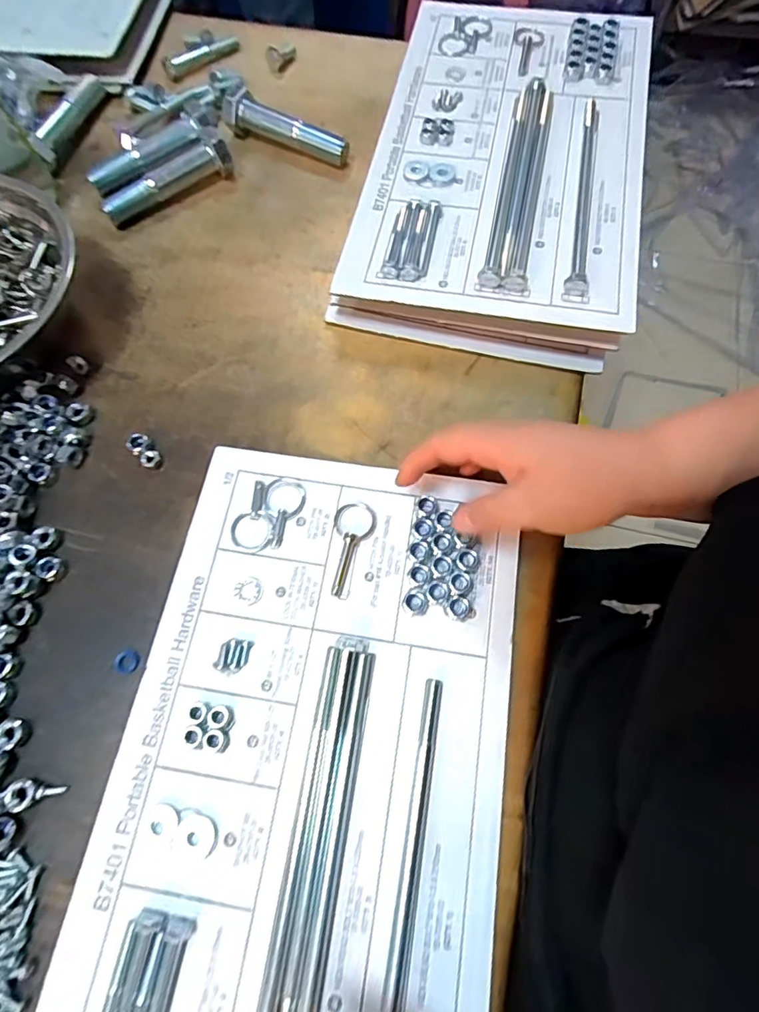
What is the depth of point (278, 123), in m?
0.488
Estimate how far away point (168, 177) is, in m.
0.466
